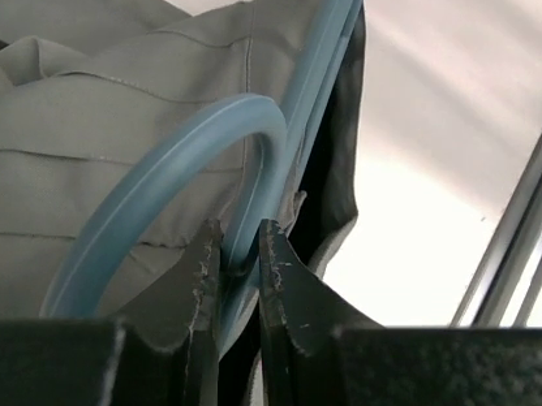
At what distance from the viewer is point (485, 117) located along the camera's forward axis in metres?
0.426

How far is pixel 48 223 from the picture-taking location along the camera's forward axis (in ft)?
0.893

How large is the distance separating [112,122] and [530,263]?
0.325 meters

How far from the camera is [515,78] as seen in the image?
449 mm

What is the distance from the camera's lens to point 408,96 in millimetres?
407

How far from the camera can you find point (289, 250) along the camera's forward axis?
12.1 cm

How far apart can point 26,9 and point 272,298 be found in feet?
1.026

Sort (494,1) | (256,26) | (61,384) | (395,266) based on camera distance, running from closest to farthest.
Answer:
(61,384) < (256,26) < (395,266) < (494,1)

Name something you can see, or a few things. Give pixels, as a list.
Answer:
- light blue hanger (218, 122)

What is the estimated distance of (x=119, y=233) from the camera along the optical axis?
98 mm

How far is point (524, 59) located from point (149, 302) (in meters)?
0.469

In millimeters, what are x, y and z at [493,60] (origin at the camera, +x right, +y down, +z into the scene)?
(194, -126, 446)

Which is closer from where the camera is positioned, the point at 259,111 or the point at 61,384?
the point at 61,384

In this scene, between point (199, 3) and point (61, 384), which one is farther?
point (199, 3)

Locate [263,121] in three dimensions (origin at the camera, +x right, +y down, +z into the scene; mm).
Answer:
(-2, -20, 121)

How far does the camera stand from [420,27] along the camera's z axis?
430mm

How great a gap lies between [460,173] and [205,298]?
352mm

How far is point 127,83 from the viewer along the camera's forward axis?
0.980 feet
